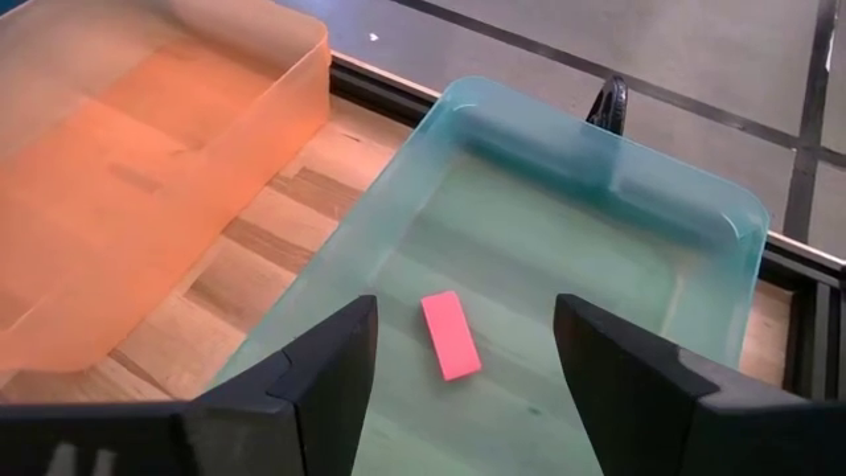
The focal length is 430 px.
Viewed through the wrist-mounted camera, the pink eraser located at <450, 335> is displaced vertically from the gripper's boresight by 0.080 m down.
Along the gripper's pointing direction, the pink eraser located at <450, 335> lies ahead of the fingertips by 0.111 m.
